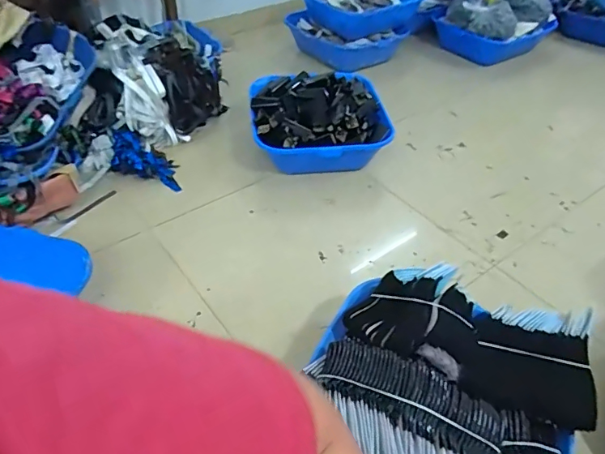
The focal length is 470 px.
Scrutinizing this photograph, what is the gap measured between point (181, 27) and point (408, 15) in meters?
1.17

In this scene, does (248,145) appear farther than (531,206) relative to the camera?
Yes

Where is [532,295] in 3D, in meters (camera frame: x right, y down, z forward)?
(0.696, 0.207, 1.414)

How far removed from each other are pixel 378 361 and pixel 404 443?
0.20 m

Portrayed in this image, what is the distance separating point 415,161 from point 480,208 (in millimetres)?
334

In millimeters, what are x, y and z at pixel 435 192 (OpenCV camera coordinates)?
(497, -129, 1750)

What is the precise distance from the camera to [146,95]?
5.889ft

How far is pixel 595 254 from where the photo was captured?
5.059 ft

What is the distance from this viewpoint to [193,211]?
1687mm

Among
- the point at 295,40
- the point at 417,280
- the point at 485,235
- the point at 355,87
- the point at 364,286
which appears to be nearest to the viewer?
the point at 417,280

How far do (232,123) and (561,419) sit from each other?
1.66m

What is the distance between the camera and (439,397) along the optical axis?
85.7cm

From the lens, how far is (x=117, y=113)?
1.77 m

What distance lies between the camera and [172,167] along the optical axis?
6.037ft

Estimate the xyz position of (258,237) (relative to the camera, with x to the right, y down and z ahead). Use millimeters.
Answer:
(-149, 34, 1592)

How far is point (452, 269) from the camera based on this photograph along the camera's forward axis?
3.502 feet

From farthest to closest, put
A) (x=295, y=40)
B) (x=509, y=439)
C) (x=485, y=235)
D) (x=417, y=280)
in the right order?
(x=295, y=40)
(x=485, y=235)
(x=417, y=280)
(x=509, y=439)

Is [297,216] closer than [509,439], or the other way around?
[509,439]

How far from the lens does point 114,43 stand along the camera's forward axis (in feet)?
6.30

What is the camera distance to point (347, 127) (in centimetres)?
173.8

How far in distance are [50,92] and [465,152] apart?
1618 mm

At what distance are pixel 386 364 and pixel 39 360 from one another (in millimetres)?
869

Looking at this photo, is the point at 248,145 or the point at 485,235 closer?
the point at 485,235
